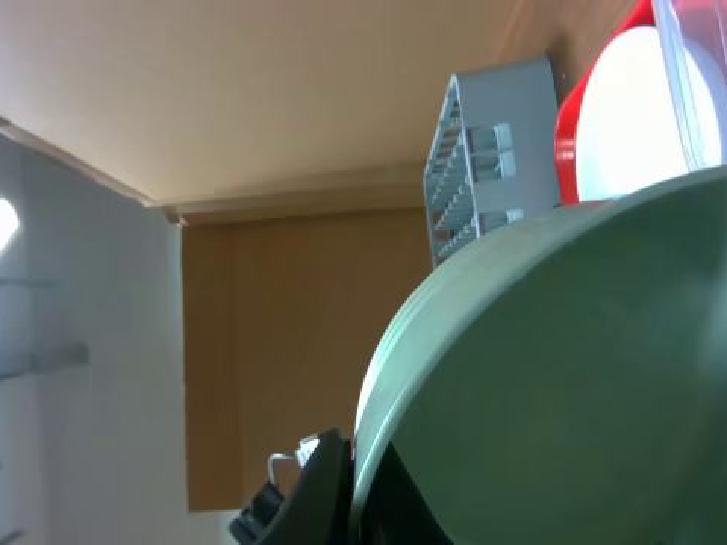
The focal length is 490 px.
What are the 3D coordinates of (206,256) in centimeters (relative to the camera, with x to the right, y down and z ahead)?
(-39.9, -4.0, 124.3)

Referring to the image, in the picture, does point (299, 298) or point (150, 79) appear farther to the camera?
point (299, 298)

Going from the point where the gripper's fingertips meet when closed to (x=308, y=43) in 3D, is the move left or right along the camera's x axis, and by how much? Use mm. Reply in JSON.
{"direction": "left", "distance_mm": 74}

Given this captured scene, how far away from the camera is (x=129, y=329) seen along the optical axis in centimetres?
272.0

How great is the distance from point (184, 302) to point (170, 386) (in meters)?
1.68

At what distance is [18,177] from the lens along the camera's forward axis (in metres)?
2.75

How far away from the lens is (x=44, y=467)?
8.673ft

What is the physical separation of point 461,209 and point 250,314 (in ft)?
2.03

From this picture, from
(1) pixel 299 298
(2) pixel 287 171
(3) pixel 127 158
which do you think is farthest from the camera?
(1) pixel 299 298

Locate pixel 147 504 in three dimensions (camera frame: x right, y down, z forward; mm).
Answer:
(-1157, 1247, 2595)

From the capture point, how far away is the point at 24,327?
2.58 meters

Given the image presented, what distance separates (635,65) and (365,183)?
33.22 inches

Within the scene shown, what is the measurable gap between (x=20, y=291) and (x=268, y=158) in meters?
2.28

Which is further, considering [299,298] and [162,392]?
[162,392]

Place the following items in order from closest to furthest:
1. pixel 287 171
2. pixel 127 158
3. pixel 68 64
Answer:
pixel 68 64 → pixel 127 158 → pixel 287 171

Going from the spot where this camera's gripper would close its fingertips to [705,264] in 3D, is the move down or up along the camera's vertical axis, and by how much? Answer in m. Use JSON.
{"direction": "up", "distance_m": 0.036}

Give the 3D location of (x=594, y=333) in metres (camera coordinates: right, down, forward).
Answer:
(0.058, 0.015, 0.123)

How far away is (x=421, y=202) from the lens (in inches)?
46.58

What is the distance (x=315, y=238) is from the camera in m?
1.23

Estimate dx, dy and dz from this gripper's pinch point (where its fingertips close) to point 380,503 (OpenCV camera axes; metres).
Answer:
(0.004, -0.004, -0.030)

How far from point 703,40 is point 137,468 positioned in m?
2.99

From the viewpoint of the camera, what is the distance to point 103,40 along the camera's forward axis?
63.5 cm

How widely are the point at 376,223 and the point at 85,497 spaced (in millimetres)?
2485

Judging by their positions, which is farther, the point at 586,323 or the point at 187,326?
the point at 187,326

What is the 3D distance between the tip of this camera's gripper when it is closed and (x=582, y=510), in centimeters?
8.0

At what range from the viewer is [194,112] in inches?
32.68

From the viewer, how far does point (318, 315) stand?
1.19 metres
